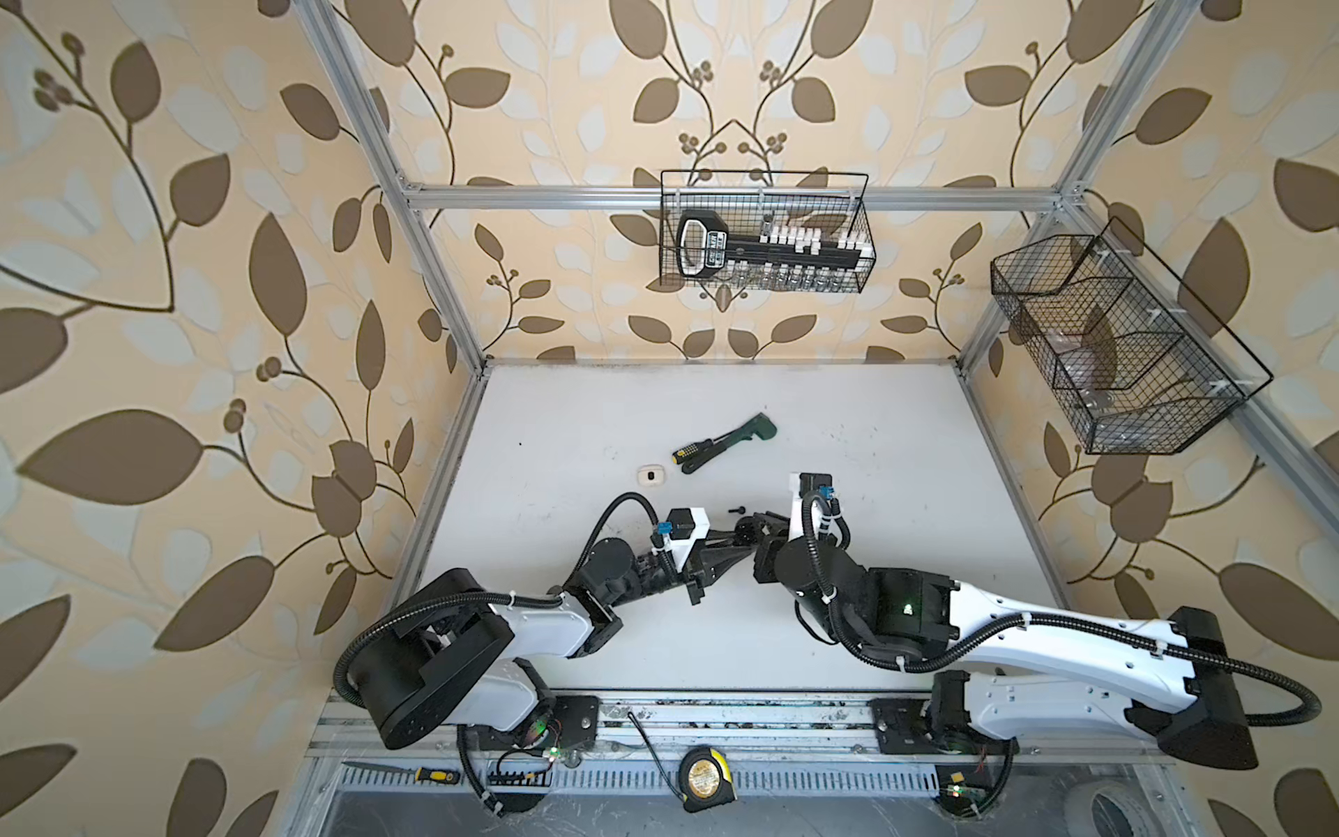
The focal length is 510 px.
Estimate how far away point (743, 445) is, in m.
1.076
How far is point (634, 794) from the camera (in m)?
0.703
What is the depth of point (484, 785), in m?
0.708
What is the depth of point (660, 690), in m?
0.785
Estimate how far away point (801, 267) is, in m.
0.878
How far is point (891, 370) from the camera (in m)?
1.228
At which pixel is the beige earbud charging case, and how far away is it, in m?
(647, 476), 1.003 m
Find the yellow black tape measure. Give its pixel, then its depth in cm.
(705, 781), 68.2 cm
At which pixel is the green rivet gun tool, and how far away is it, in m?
(692, 456), 1.038 m
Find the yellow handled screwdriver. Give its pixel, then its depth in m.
(422, 773), 0.705 m
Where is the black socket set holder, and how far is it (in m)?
(706, 246), 0.849 m
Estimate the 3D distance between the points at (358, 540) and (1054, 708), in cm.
97.2
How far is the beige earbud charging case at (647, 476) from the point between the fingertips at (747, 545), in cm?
32.8
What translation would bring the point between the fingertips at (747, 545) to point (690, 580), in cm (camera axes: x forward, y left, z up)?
-5.4, 8.0, -3.3
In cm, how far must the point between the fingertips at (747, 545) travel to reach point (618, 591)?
19.2
